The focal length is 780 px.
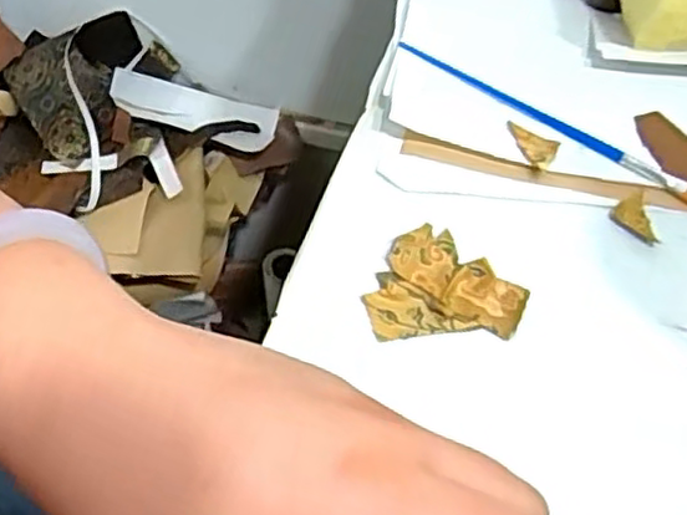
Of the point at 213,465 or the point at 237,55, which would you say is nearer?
the point at 213,465

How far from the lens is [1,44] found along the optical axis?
81.7 cm

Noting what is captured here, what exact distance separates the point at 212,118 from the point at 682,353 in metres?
0.58

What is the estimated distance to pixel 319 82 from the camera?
0.87m

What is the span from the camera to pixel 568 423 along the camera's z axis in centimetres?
31.1

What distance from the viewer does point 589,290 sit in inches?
13.53

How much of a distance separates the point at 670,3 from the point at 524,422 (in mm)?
206

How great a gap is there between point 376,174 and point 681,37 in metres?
0.17

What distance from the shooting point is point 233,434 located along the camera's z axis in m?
0.21

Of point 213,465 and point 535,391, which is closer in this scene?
point 213,465

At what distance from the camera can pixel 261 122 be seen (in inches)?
32.41

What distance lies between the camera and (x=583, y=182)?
0.38 metres

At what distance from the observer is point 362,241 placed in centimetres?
35.2

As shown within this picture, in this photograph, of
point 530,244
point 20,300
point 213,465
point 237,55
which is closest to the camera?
point 213,465

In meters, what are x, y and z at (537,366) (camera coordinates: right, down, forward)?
(0.067, 0.038, 0.326)

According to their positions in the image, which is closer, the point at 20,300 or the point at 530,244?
the point at 20,300

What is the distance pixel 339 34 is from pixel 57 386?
0.67 m

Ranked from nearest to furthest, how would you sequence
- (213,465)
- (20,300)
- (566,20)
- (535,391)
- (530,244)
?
(213,465) < (20,300) < (535,391) < (530,244) < (566,20)

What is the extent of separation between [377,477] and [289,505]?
0.076 ft

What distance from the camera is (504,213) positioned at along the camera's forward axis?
36.7cm

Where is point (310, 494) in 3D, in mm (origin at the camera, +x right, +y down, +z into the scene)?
(-10, 56, 201)

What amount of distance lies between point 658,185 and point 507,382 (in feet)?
0.40

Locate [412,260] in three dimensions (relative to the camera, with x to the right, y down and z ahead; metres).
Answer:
(0.025, 0.000, 0.346)
